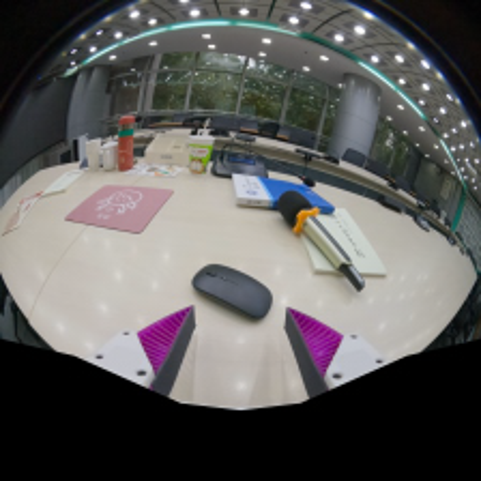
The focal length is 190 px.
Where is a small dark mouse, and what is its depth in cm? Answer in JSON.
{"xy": [228, 286], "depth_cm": 23.7}
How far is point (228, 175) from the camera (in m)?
0.628
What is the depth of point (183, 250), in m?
0.310
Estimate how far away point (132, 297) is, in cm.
21.5
